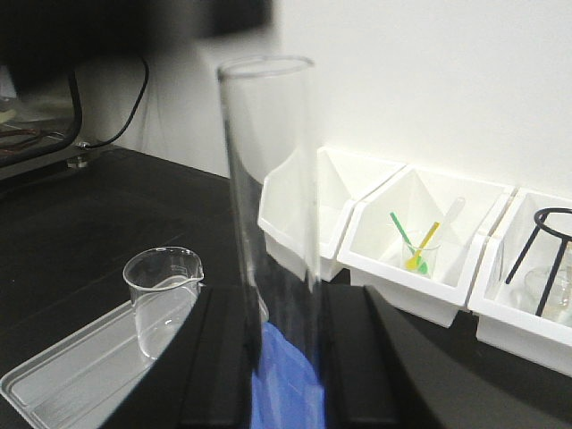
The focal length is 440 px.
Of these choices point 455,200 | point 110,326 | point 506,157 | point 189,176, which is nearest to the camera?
point 110,326

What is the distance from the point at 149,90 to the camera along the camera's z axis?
1005 millimetres

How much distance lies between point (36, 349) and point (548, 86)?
69.6 cm

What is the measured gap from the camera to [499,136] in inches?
24.29

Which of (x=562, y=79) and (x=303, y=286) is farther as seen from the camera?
(x=562, y=79)

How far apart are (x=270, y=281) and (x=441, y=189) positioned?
634 millimetres

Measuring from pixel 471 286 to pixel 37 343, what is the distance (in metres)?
0.495

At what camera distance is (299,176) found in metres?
0.093

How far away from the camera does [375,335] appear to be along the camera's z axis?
3.60 inches

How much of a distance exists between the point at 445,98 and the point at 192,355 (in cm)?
63.8

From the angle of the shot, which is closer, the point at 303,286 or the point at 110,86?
the point at 303,286

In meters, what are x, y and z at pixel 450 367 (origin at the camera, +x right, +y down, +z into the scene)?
(0.028, 0.029, 0.075)

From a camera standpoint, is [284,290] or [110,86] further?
[110,86]

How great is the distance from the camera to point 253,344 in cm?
9.5

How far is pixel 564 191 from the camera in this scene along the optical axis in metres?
0.593

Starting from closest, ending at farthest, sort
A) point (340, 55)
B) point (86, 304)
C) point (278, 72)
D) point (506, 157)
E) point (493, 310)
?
point (278, 72), point (493, 310), point (86, 304), point (506, 157), point (340, 55)

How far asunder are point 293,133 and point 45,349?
52.0 cm

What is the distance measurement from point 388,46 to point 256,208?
63.7cm

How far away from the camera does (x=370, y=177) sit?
74.1 cm

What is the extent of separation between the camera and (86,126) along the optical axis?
3.713 feet

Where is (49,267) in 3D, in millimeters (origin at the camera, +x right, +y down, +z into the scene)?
(-344, 98, 652)

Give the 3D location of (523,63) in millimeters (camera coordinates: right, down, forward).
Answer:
(311, -179, 573)

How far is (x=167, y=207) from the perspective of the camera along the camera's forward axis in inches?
33.39
